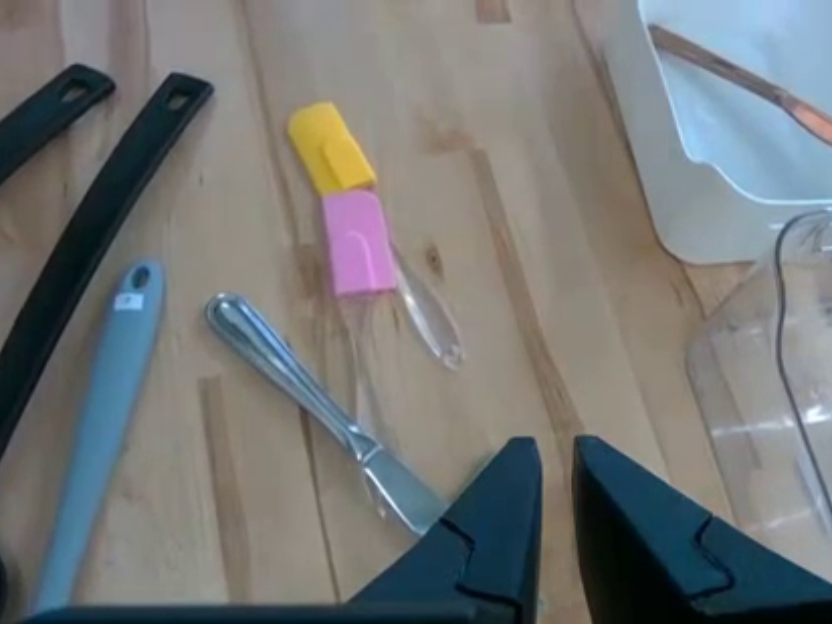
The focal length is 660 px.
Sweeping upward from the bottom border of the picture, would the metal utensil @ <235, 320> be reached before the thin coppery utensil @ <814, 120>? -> yes
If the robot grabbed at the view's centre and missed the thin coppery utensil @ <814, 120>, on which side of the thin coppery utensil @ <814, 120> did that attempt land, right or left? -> left
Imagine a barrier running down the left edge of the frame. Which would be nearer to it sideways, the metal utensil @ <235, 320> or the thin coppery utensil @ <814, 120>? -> the metal utensil
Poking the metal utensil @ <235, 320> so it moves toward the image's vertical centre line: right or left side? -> left
